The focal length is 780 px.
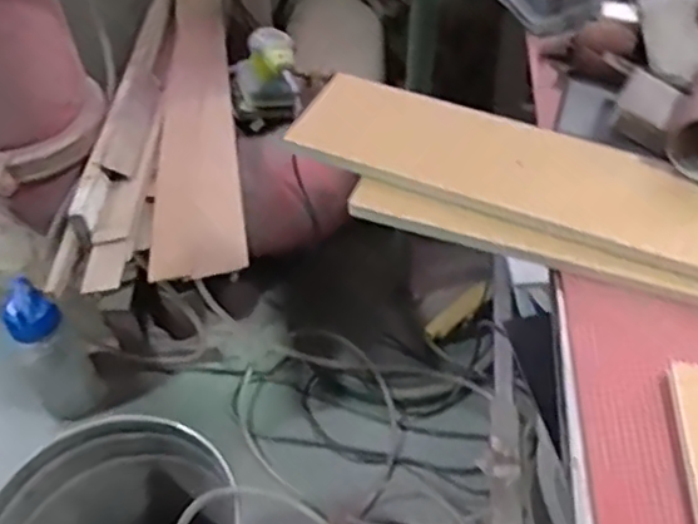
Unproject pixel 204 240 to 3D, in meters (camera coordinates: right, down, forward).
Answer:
(-0.193, -0.031, 1.071)

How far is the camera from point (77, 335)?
4.592 ft

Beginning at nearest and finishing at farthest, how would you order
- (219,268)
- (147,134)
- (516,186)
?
(516,186) → (219,268) → (147,134)

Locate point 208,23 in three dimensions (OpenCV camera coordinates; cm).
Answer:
(-25.7, -43.9, 143.1)

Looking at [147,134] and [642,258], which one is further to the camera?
[147,134]

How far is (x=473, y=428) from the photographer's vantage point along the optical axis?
132.9 centimetres

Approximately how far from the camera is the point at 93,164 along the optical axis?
113.9cm

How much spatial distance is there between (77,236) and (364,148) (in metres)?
0.52

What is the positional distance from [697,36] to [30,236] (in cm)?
102.4

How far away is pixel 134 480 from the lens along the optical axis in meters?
1.09

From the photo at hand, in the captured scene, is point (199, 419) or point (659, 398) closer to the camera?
point (659, 398)

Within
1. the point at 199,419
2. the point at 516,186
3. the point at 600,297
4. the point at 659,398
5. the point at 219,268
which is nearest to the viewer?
the point at 659,398

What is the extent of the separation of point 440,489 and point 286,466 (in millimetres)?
253

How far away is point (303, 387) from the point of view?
140.2 cm

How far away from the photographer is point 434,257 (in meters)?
1.42

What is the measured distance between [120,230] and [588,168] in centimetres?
67.2

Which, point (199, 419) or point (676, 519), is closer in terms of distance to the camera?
point (676, 519)

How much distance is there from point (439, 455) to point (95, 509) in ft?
1.75

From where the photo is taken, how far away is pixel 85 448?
101.1cm

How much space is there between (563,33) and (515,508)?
23.89 inches

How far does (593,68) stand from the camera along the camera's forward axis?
76.5cm

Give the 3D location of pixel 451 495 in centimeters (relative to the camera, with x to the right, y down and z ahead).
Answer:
(16.3, 36.7, 124.5)

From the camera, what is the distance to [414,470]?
1.29 m
